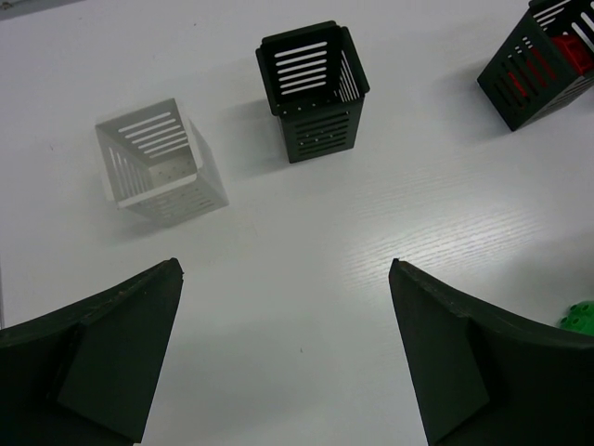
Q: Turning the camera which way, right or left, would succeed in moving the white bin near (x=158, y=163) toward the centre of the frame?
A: Left
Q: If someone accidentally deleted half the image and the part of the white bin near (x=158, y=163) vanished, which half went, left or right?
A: Left
